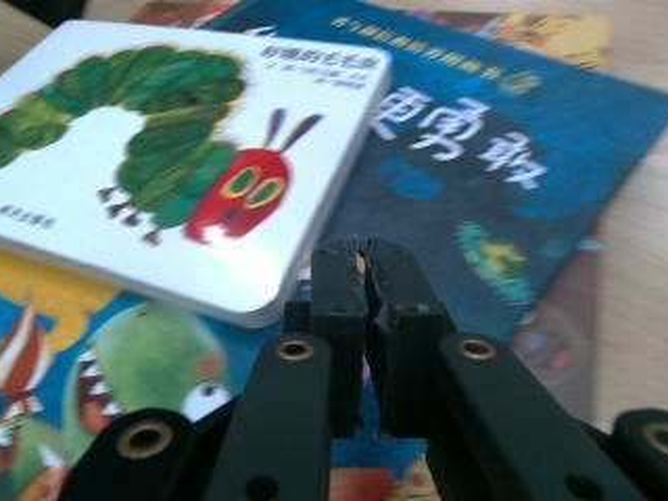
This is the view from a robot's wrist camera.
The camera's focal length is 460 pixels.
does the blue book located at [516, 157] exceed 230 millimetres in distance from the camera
no
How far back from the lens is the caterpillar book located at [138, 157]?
about 16.7 centimetres
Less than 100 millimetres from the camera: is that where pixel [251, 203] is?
no
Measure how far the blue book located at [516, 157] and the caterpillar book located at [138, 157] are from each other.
about 13.7 centimetres
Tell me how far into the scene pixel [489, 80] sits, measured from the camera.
about 18.6 centimetres
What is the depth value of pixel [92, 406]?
about 12.7 centimetres
